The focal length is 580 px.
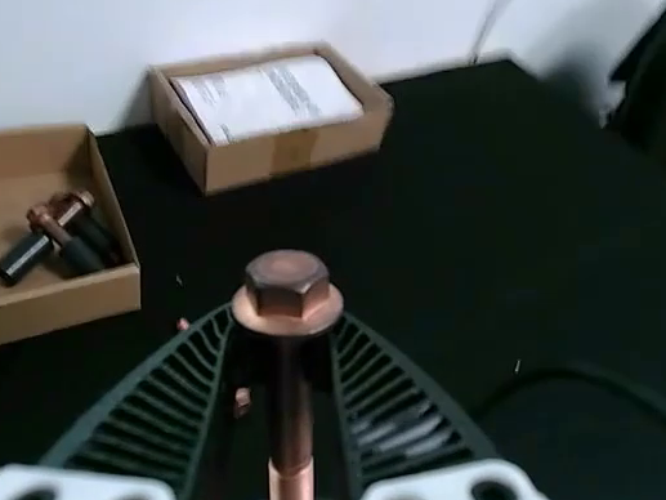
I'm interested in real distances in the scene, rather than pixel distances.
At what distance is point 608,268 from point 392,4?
343 mm

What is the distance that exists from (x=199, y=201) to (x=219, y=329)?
36.0 cm

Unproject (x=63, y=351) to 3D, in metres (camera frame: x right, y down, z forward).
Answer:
(-0.165, 0.062, 0.360)

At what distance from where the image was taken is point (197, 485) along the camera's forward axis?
85 millimetres

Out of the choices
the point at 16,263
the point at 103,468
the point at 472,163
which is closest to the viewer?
the point at 103,468

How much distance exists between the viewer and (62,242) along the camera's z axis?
1.256ft

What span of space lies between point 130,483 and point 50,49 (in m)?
0.458

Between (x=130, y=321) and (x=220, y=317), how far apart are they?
0.289 metres

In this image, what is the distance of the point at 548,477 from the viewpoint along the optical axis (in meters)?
0.377

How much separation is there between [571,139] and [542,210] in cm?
13.3

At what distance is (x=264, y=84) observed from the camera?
532 millimetres

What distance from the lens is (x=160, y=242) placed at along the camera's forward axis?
0.429 metres

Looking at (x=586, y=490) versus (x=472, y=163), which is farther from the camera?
(x=472, y=163)

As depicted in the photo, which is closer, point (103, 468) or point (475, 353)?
point (103, 468)

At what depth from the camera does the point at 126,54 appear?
1.598 feet

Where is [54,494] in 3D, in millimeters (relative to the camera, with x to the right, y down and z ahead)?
(-35, 30, 74)

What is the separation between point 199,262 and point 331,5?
307 mm

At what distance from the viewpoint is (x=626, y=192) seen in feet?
1.944

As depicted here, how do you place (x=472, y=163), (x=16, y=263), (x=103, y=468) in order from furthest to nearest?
(x=472, y=163)
(x=16, y=263)
(x=103, y=468)

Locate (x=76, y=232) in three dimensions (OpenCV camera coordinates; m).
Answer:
(-0.174, -0.012, 0.395)

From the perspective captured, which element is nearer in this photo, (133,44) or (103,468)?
(103,468)

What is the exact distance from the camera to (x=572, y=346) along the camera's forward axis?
1.483 feet

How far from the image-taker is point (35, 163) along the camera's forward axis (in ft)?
1.462
